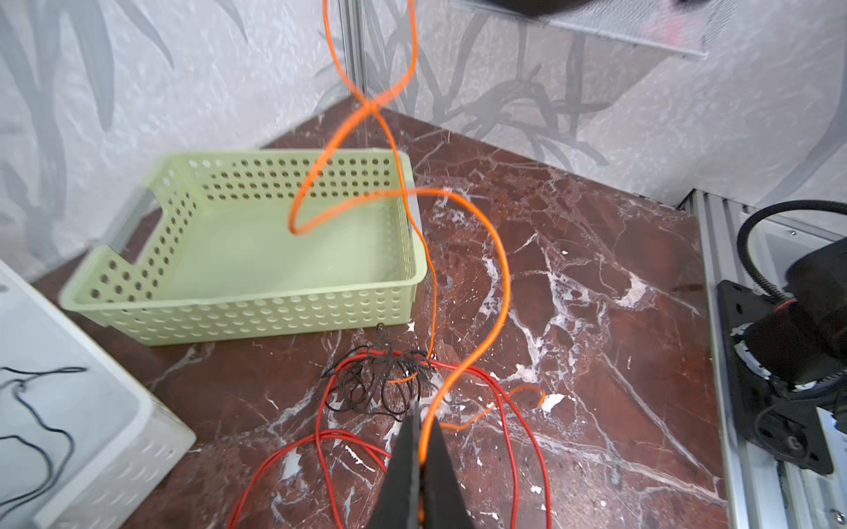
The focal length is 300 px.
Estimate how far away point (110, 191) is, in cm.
39.8
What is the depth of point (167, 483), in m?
0.236
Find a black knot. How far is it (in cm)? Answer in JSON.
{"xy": [380, 380], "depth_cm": 29.5}
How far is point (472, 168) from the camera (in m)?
0.530
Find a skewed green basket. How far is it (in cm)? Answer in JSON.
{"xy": [256, 315], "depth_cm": 27.4}
